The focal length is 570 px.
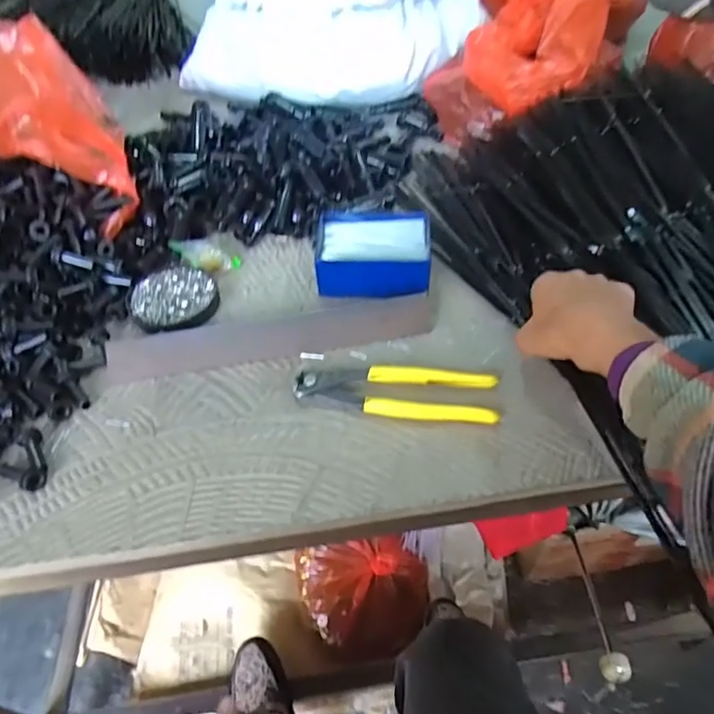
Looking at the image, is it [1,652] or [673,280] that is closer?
[673,280]

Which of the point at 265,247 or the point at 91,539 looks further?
the point at 265,247

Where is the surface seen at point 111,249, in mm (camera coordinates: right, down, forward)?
(-244, -107, 571)

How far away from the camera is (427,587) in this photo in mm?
1062

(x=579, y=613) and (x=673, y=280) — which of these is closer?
(x=673, y=280)

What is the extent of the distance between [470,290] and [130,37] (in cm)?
77.2

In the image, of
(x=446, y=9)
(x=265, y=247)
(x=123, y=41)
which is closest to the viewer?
(x=265, y=247)

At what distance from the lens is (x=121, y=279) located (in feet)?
1.857

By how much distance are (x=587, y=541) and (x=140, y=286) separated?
84.3 cm

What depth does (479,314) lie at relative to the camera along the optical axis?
0.524m

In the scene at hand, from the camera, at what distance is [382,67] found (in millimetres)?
775

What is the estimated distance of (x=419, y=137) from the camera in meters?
0.767

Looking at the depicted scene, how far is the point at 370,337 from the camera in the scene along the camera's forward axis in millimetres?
522

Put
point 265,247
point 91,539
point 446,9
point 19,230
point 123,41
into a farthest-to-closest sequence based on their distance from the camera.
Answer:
point 123,41 > point 446,9 > point 265,247 > point 19,230 > point 91,539

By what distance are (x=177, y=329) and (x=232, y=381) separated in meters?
0.088

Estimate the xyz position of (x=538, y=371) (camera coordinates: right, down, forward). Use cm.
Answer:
(15.3, 1.3, 47.7)

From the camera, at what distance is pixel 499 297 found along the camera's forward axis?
0.525 meters

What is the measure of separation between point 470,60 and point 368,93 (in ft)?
0.530

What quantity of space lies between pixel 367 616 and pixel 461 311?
2.284 ft

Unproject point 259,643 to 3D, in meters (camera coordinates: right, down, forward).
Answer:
(-0.156, 0.462, 0.915)

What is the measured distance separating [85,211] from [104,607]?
35.19 inches

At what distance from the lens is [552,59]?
2.134 feet

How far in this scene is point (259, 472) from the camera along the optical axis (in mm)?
427
